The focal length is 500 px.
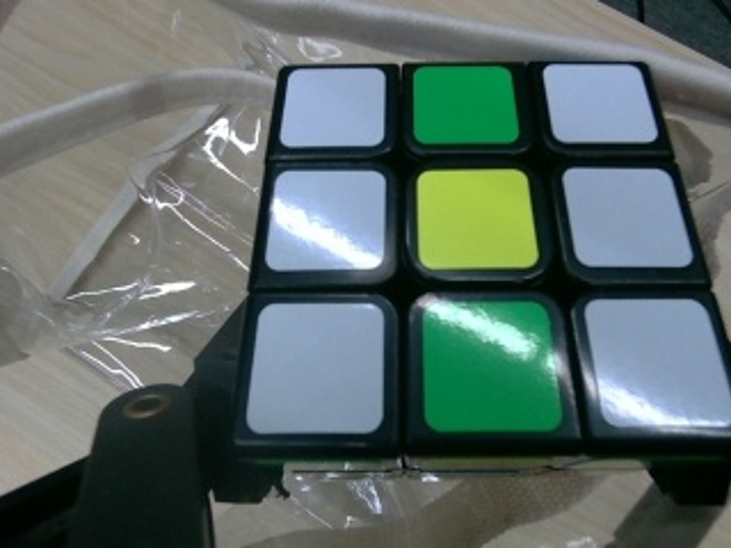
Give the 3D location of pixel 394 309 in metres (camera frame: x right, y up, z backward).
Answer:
(0.004, -0.005, -0.073)

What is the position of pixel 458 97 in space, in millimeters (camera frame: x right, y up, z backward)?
(17, 31, -87)

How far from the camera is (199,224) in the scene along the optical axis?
286 millimetres

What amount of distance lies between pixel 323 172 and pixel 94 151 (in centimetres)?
27.1

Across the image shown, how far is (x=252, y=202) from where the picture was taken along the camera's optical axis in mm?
288

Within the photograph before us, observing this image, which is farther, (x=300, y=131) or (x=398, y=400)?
(x=300, y=131)

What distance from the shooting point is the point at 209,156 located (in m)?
0.30

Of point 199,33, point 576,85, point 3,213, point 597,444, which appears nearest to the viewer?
point 597,444

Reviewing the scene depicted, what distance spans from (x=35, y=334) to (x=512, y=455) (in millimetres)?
282

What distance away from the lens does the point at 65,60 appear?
322mm

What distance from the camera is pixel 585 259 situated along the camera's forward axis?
7.2cm

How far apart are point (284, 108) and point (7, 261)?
26.5cm

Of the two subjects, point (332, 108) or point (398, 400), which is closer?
point (398, 400)

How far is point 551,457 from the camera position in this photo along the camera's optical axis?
0.06 metres

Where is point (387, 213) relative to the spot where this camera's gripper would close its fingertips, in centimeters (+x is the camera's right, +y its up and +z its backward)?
(-1.5, 1.6, 3.2)

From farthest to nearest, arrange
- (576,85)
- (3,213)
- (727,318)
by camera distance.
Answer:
1. (3,213)
2. (727,318)
3. (576,85)

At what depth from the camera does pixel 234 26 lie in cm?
32.5

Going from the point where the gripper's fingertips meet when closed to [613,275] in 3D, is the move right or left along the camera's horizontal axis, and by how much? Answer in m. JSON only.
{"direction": "right", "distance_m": 0.018}

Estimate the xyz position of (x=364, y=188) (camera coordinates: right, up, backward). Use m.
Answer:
(0.000, 0.014, -0.081)

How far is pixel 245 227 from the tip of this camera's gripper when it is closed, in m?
0.20

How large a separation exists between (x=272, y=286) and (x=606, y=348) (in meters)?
0.05

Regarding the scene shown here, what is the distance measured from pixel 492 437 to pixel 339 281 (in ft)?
0.10

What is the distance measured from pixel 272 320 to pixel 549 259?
0.04 metres

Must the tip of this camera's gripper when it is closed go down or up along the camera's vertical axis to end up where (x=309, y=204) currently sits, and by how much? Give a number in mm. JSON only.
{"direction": "up", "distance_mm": 18}

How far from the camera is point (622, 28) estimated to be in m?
0.32

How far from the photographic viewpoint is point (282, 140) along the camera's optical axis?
0.285ft

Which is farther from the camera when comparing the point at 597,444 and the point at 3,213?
the point at 3,213
